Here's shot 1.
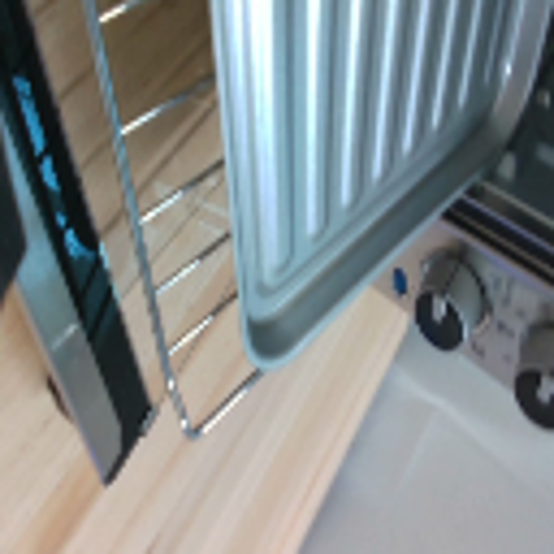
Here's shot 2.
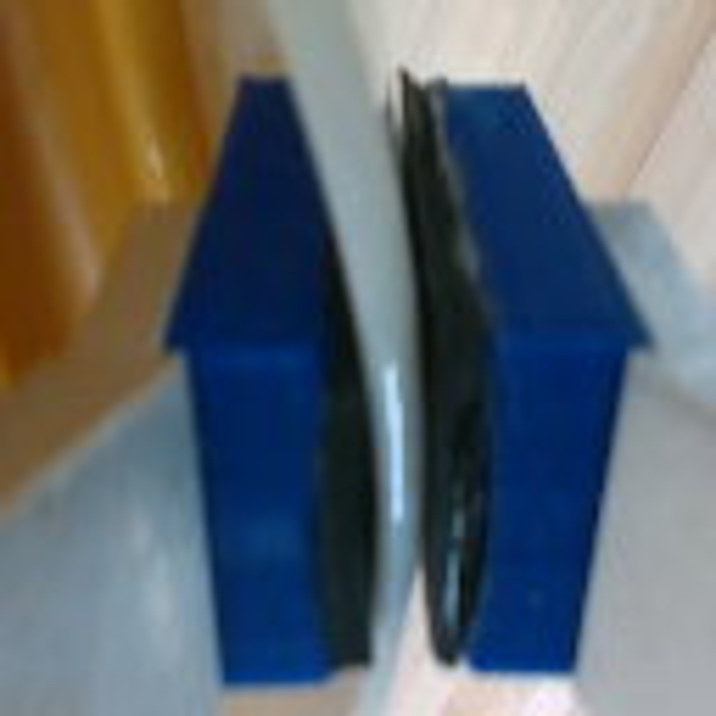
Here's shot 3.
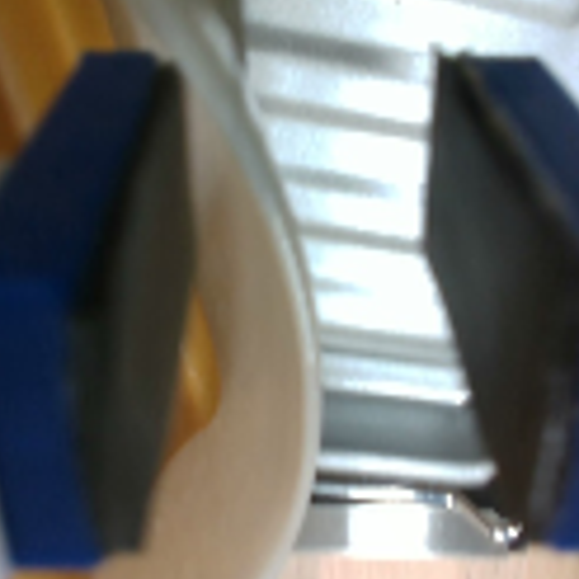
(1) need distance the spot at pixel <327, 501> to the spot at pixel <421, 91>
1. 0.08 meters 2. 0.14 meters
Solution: 2.
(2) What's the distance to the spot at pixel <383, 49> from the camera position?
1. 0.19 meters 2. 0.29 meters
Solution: 1.
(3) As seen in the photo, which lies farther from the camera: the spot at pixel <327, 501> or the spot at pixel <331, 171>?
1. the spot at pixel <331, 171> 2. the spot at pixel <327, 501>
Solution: 2.
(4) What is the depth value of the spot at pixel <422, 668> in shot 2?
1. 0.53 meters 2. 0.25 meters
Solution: 1.
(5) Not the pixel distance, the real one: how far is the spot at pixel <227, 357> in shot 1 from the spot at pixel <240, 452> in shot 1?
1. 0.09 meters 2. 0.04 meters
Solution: 1.
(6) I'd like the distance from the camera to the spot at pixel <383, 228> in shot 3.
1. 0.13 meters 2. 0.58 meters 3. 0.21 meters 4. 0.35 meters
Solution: 3.
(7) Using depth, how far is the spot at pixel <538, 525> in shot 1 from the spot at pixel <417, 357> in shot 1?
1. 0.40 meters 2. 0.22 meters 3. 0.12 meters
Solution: 2.
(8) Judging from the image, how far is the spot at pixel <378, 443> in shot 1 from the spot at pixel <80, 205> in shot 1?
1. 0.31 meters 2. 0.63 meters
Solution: 2.
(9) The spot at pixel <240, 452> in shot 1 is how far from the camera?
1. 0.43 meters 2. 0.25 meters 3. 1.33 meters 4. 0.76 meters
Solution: 1.
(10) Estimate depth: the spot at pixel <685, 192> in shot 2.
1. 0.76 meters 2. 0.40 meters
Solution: 2.
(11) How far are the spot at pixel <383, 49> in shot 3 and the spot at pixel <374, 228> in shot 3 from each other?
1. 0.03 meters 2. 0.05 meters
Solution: 2.
